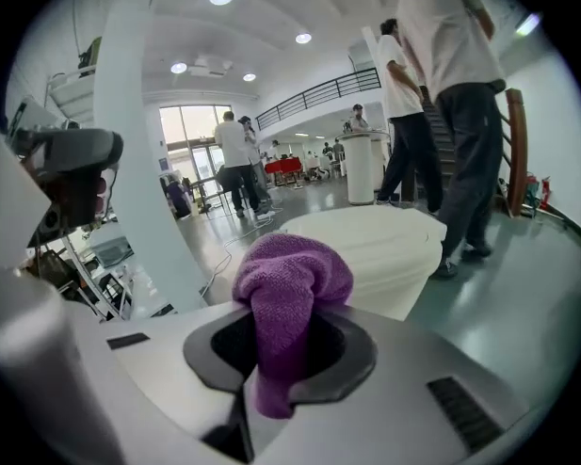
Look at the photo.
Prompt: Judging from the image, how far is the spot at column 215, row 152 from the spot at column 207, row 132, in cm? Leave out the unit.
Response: 99

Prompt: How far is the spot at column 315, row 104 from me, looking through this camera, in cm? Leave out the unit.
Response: 438

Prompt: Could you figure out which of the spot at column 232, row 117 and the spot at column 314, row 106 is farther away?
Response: spot at column 314, row 106

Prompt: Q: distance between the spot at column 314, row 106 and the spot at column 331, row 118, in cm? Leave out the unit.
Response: 81

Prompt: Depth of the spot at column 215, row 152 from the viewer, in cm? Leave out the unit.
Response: 539

